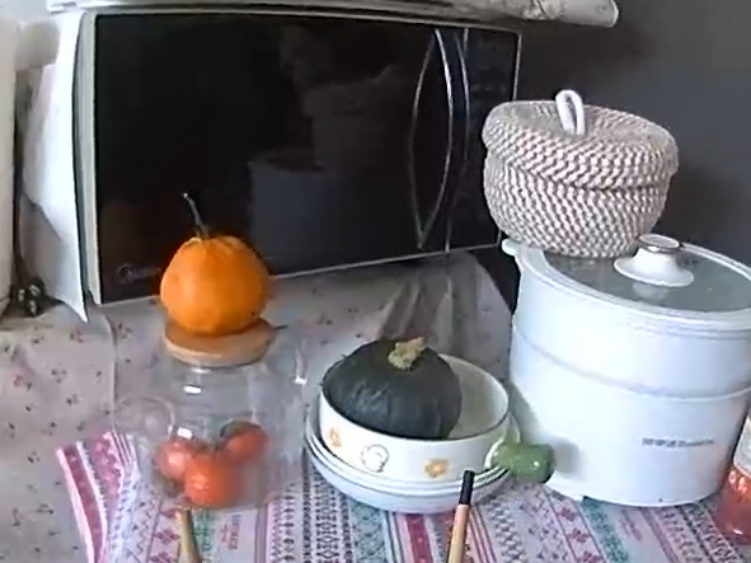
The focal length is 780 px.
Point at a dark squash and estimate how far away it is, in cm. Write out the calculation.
Location: (390, 386)
Edge pixels: (323, 388), (459, 388)
Size in pixels = 459 - 323 = 136 px
Real size ≈ 10.5 cm
Depth = focal length * real size / size in pixels = 780 * 10.5 / 136 = 60.2 cm
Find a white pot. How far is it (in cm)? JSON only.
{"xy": [638, 359], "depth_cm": 55.9}
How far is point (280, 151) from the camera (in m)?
0.677
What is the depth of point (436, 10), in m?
0.711
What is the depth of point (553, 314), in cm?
59.5
